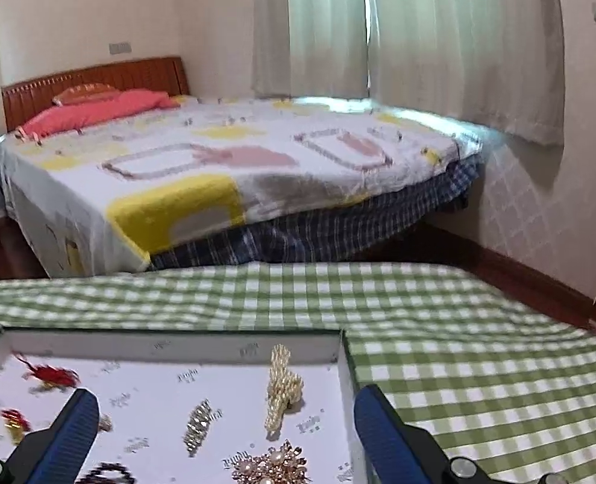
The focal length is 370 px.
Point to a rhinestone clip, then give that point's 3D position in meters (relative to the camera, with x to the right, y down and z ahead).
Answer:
(198,425), at (-0.070, 0.134, 0.239)

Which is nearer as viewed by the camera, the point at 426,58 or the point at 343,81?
the point at 426,58

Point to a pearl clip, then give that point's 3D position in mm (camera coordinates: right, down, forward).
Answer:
(282,389), at (-9, 106, 252)

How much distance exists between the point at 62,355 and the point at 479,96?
158.0 centimetres

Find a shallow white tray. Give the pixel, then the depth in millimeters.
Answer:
(171, 345), 290 millimeters

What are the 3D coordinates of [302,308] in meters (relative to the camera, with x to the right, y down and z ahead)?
(0.005, 0.076, 0.419)

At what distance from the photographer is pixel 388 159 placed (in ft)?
3.351

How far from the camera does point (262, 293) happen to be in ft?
1.434

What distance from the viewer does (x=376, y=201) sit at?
0.922 meters

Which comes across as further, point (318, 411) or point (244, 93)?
point (244, 93)

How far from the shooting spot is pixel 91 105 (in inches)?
71.12

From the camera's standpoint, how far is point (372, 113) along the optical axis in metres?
1.570

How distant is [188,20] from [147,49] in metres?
0.388

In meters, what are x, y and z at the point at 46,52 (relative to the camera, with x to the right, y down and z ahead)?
(-1.589, -1.394, 1.844)

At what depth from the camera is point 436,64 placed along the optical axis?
1.355m

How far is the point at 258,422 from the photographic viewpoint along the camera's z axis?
24.6cm

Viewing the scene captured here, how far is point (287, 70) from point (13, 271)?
1780 millimetres

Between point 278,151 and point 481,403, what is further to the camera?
point 278,151

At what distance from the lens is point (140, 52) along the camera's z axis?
2.383 m

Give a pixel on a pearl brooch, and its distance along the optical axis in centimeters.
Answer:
(273,476), 19.5 centimeters

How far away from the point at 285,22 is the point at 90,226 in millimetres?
1759
